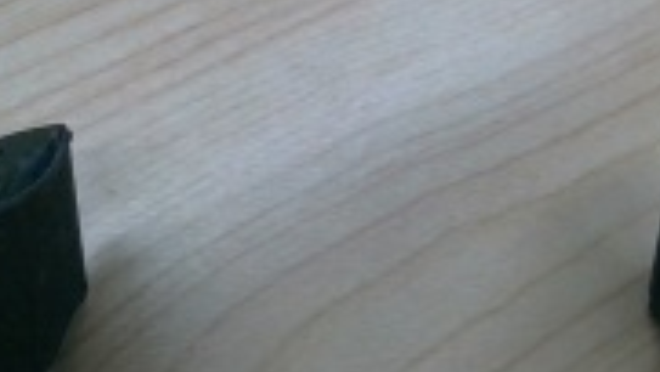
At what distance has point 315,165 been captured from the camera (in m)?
0.110

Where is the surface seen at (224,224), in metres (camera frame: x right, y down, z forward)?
(-0.014, 0.005, 0.105)

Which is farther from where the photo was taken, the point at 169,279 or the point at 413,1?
the point at 413,1

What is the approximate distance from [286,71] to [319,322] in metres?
0.038

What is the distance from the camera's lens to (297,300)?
0.332 ft

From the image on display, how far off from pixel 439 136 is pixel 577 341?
3.3cm

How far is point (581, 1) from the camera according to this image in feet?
0.404

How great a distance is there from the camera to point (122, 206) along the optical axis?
10.6cm

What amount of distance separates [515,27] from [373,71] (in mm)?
23

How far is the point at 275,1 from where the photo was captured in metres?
0.122

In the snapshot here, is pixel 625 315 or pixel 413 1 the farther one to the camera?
pixel 413 1

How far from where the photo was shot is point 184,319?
100 millimetres

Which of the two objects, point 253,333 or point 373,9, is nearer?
point 253,333

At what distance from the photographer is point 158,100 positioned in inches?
4.47

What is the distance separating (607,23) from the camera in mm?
121

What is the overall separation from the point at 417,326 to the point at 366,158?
0.025m

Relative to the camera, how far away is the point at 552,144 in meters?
0.112

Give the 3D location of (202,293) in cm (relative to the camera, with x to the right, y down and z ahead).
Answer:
(-1.6, 1.4, 10.1)

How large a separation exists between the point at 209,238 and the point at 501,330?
0.129 feet

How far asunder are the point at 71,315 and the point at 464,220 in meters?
0.052

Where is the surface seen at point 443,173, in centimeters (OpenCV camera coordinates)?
(1.6, -0.2, 11.0)
